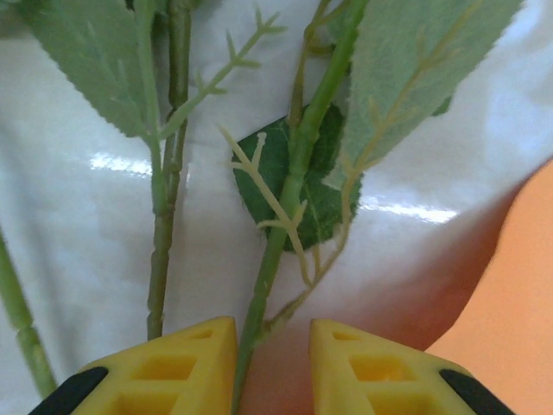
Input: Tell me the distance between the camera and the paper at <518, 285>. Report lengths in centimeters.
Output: 11.3
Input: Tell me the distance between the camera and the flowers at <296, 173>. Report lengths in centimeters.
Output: 9.1
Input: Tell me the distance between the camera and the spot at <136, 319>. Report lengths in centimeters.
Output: 10.2
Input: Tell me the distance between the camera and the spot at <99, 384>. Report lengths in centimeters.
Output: 5.9
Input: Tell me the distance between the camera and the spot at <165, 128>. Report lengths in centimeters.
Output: 8.8
